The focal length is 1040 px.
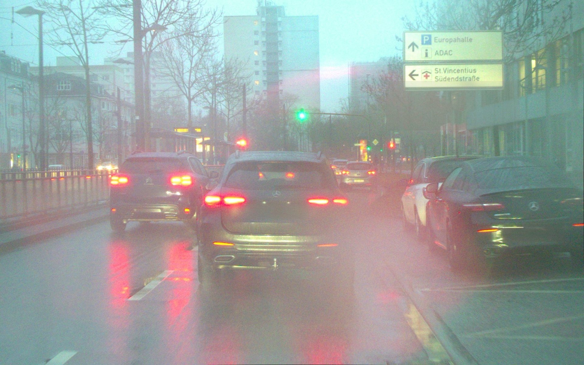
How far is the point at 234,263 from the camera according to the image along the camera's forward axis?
11.3m

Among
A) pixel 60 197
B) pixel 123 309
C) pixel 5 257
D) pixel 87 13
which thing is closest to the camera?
pixel 123 309

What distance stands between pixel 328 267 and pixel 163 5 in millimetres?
32264

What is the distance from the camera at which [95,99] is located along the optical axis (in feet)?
99.5

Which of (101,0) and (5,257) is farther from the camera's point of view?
(101,0)

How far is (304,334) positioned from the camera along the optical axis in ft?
36.8

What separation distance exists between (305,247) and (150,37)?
2647 cm

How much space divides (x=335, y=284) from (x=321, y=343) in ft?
2.13

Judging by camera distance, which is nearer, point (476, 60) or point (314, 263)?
point (314, 263)

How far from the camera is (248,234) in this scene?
11.4 metres

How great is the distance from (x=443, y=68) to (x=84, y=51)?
33.9 ft

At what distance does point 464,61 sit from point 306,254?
1792cm

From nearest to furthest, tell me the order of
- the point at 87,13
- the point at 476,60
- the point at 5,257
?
the point at 5,257, the point at 476,60, the point at 87,13

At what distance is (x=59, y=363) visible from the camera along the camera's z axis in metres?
7.79

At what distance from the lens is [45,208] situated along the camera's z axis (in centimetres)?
2136

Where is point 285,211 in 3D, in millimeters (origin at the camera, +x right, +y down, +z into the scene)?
(-54, 351, 11336)

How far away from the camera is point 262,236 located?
1135 centimetres

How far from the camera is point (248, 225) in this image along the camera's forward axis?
11.3 meters

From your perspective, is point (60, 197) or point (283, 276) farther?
point (60, 197)

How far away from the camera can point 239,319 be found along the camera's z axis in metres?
11.3

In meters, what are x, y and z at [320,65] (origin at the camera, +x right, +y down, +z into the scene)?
(0.83, -3.06, 28.42)

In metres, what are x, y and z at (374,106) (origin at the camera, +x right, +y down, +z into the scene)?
(2.30, -1.97, 28.52)

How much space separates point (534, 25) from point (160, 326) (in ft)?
63.3
